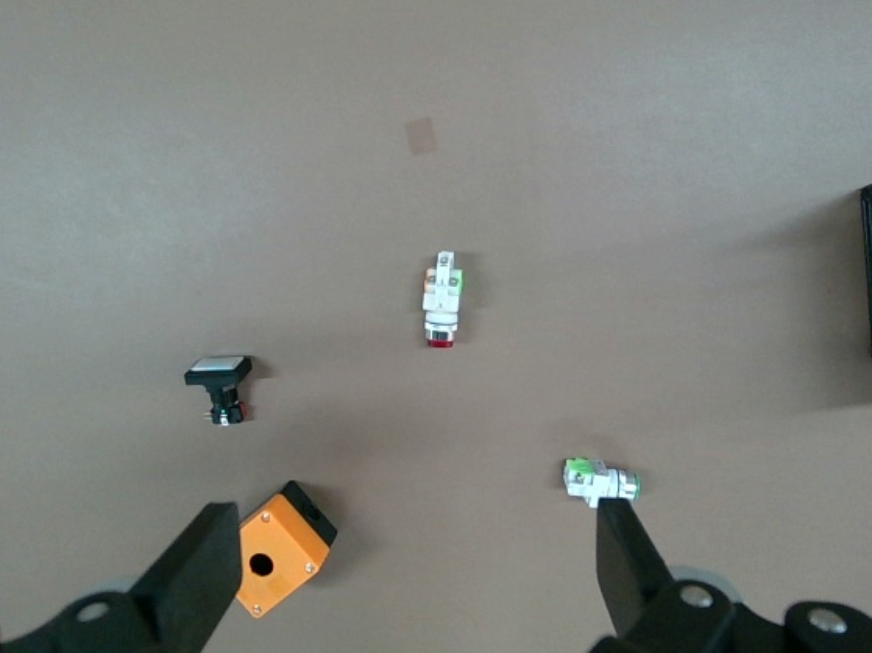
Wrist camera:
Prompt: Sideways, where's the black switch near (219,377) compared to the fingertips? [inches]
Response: About 8.0 in to the left, I think.

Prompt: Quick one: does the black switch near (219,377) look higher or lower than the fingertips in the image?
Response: The black switch near (219,377) is higher in the image.

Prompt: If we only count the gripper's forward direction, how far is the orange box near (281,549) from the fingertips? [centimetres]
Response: The orange box near (281,549) is 33.2 cm ahead.

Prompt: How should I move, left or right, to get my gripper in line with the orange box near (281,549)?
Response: Easy: left.

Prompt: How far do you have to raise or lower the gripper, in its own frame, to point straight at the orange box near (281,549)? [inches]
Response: It's 7.6 in down in the gripper's frame.

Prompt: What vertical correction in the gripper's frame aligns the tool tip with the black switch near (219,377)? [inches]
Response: The gripper should go 2.0 in down.

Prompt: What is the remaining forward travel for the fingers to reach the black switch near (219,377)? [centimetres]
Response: The black switch near (219,377): 36.6 cm.

